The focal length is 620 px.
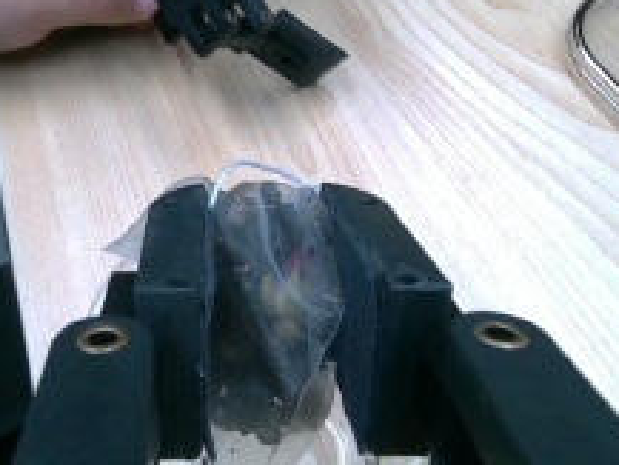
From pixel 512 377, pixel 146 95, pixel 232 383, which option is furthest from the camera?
pixel 146 95

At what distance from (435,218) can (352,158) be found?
0.041m

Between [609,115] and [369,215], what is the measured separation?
21.3 centimetres

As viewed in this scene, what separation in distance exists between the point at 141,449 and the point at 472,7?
300mm

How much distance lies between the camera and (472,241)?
241mm

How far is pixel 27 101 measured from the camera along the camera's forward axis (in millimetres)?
277

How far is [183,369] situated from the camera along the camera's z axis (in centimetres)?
7.6

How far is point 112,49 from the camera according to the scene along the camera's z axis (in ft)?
0.967

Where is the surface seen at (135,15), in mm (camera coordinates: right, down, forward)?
(-77, -96, 262)

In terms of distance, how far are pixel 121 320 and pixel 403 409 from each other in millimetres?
38

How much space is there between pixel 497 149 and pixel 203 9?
0.427ft

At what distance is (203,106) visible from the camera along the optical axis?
0.276m

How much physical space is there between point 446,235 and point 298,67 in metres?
0.093

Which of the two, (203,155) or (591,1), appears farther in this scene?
(591,1)

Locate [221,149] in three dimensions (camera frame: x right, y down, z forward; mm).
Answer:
(-38, -35, 262)

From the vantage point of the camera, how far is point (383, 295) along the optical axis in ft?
0.260

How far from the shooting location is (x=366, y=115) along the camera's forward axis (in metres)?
0.273

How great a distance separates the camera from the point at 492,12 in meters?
0.307

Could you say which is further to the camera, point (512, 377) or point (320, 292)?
point (320, 292)

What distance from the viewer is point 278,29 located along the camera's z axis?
24.6 centimetres

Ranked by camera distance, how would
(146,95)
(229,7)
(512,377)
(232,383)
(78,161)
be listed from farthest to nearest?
(146,95) > (78,161) > (229,7) > (232,383) > (512,377)

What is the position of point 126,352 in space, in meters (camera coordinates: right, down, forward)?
(-0.020, 0.013, 0.066)

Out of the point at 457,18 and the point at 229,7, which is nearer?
the point at 229,7
